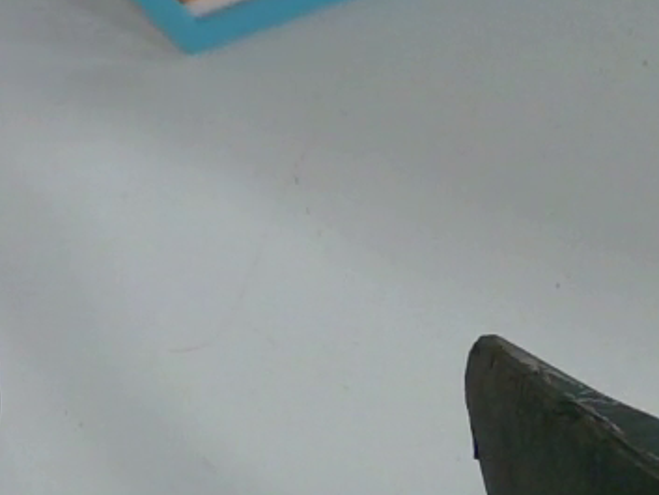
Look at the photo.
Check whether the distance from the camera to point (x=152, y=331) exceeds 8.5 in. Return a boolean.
true
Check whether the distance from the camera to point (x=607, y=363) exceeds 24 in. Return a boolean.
false
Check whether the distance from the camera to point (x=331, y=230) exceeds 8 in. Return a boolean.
true
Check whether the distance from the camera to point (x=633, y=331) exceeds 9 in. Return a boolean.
true
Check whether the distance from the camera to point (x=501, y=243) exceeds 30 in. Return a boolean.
false
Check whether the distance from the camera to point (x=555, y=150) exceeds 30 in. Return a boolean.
false
